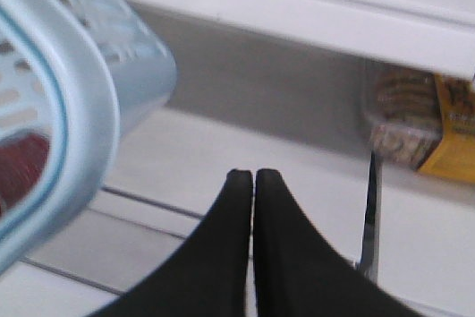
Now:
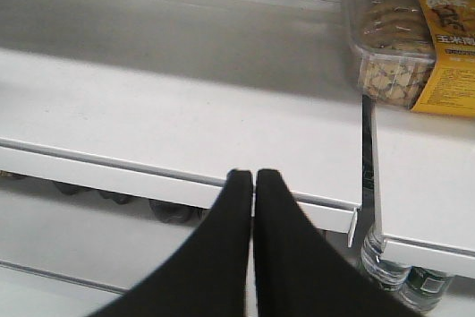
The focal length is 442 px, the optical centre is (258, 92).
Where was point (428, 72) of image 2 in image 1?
[434, 143]
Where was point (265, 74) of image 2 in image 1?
[283, 122]
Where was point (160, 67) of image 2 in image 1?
[187, 107]
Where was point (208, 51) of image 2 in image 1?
[232, 93]
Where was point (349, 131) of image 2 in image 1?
[356, 186]
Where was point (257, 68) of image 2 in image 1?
[276, 115]
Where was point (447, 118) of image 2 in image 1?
[450, 183]
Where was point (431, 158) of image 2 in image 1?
[430, 223]
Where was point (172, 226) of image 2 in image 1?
hidden
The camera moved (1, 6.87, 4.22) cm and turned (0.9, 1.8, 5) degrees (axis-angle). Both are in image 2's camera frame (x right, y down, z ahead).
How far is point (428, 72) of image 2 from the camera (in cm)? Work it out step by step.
In image 1: (434, 143)
Lens distortion: small
Without the rotation = (434, 143) rotated by (-0.9, -1.8, -5) degrees = (422, 135)
Shift in y = 135 - 72 = 63 px
Pixels from centre = 135 - 92 = 43 px
Depth = (focal length * move down - pixels from centre * move ahead) / shift = (442 * 6.87 - 43 * 4.22) / 63 = (3036.54 - 181.46) / 63 = 2855.08 / 63 = 45.3 cm
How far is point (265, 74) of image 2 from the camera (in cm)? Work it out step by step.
In image 1: (283, 122)
Lens distortion: small
Without the rotation = (283, 122) rotated by (-0.9, -1.8, -5) degrees = (272, 127)
Shift in y = 127 - 74 = 53 px
Pixels from centre = 127 - 92 = 35 px
Depth = (focal length * move down - pixels from centre * move ahead) / shift = (442 * 6.87 - 35 * 4.22) / 53 = (3036.54 - 147.7) / 53 = 2888.84 / 53 = 54.5 cm
